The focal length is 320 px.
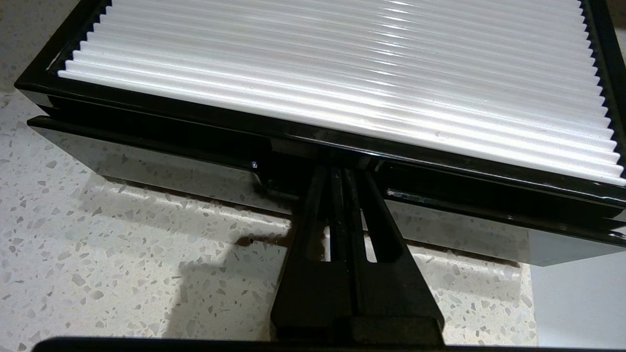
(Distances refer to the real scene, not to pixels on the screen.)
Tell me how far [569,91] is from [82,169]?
223 mm

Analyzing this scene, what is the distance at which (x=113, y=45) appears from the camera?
0.371 ft

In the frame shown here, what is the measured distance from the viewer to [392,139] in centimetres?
10.3

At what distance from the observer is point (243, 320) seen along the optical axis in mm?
140

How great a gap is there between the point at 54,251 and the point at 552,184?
0.673ft

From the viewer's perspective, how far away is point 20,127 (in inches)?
6.80

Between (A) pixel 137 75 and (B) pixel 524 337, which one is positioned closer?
(A) pixel 137 75

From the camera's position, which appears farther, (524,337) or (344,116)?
(524,337)

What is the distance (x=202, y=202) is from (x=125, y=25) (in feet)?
0.271

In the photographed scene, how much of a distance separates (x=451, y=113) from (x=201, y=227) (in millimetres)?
122

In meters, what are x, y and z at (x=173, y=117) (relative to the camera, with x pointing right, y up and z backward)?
(-0.045, 0.021, -0.101)

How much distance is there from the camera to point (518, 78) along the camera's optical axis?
0.386 ft

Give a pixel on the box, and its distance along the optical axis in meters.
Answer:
(342, 73), 0.114 meters

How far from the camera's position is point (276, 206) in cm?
14.2

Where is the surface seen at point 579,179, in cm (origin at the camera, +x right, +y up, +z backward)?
(8.5, 0.1, -10.0)

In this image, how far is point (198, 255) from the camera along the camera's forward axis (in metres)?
0.150

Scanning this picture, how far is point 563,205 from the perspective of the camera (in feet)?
0.345
